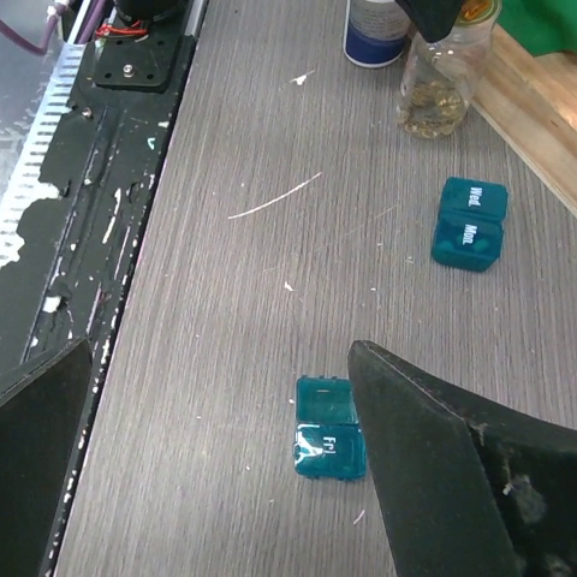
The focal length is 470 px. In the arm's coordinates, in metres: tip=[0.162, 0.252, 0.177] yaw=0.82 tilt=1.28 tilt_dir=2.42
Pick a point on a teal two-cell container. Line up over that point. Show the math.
Teal two-cell container: at (328, 450)
Spot straight below the gripper: (246, 424)
Gap right in the image ≈ 0.047 m
Gap up in the image ≈ -0.019 m
Image right, in the arm's axes = (cos(yaw), sin(yaw)) = (cos(0.82), sin(0.82)) = (0.682, 0.731)
Image up, in the arm's axes = (-sin(yaw), cos(yaw)) = (-0.731, 0.682)
Move = gap right · image right + gap up · image up = 0.047 · (0.682, 0.731) + (-0.019) · (-0.731, 0.682) = (0.046, 0.021) m
Goal = tip + move = (0.162, 0.252) + (0.046, 0.021) = (0.208, 0.273) m
Length of the move = √(0.046² + 0.021²) = 0.051 m
Lined up to begin with (within 0.02 m)? 0.051 ≥ 0.02, so no
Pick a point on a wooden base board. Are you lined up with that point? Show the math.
Wooden base board: at (547, 105)
Spot straight below the gripper: (246, 424)
Gap right in the image ≈ 0.201 m
Gap up in the image ≈ 0.186 m
Image right, in the arm's axes = (cos(yaw), sin(yaw)) = (cos(0.82), sin(0.82)) = (0.682, 0.731)
Image up, in the arm's axes = (-sin(yaw), cos(yaw)) = (-0.731, 0.682)
Move = gap right · image right + gap up · image up = 0.201 · (0.682, 0.731) + 0.186 · (-0.731, 0.682) = (0.001, 0.274) m
Goal = tip + move = (0.162, 0.252) + (0.001, 0.274) = (0.163, 0.526) m
Length of the move = √(0.001² + 0.274²) = 0.274 m
Lined up (within 0.02 m)? 0.274 ≥ 0.02, so no
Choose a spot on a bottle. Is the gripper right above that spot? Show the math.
Bottle: at (445, 69)
Spot straight below the gripper: (246, 424)
Gap right in the image ≈ 0.138 m
Gap up in the image ≈ 0.212 m
Image right, in the arm's axes = (cos(yaw), sin(yaw)) = (cos(0.82), sin(0.82)) = (0.682, 0.731)
Image up, in the arm's axes = (-sin(yaw), cos(yaw)) = (-0.731, 0.682)
Move = gap right · image right + gap up · image up = 0.138 · (0.682, 0.731) + 0.212 · (-0.731, 0.682) = (-0.061, 0.245) m
Goal = tip + move = (0.162, 0.252) + (-0.061, 0.245) = (0.101, 0.497) m
Length of the move = √((-0.061)² + 0.245²) = 0.252 m
Lined up (within 0.02 m)? 0.252 ≥ 0.02, so no
